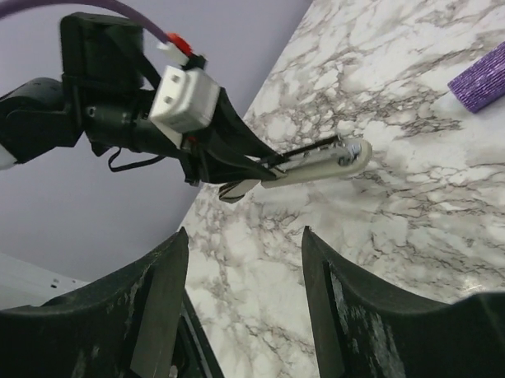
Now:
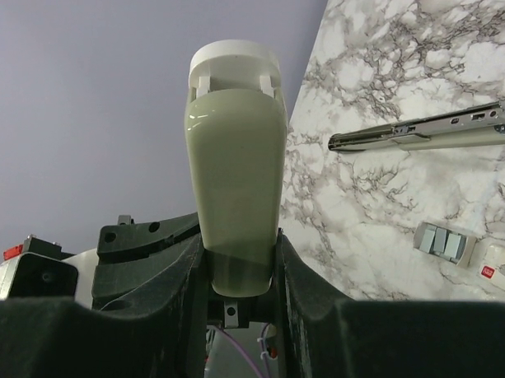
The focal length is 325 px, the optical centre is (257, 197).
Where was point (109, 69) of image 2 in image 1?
[46, 60]
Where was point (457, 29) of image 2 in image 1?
[362, 107]
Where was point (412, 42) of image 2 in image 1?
[329, 111]
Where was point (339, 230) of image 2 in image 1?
[238, 264]
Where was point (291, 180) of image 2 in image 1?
[205, 214]
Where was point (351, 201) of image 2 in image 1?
[254, 238]
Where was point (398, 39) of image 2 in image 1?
[320, 106]
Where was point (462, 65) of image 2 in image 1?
[361, 135]
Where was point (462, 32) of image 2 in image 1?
[365, 110]
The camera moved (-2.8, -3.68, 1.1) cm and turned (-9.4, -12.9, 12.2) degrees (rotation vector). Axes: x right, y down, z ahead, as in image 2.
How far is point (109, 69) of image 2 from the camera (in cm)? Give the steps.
Same point in image 1: (46, 60)
Lens distortion: small
Without the rotation = (46, 60) rotated by (9.4, 12.9, -12.2) degrees = (100, 53)
Parallax in y = 53 - 69 = -16 px
Pixels from centre = 53 - 197 = -144 px
Depth = (focal length * move down - pixels from centre * move ahead) / parallax = (325 * (-3.68) - (-144) * 1.1) / (-16) = (-1196 - (-158.4)) / (-16) = -1037.6 / (-16) = 64.8 cm
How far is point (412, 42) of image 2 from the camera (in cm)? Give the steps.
Same point in image 1: (329, 111)
Lens distortion: small
Without the rotation = (329, 111) rotated by (9.4, 12.9, -12.2) degrees = (389, 18)
Parallax in y = 18 - 42 = -24 px
Pixels from centre = 18 - 197 = -179 px
Depth = (focal length * move down - pixels from centre * move ahead) / parallax = (325 * (-3.68) - (-179) * 1.1) / (-24) = (-1196 - (-196.9)) / (-24) = -999.1 / (-24) = 41.6 cm
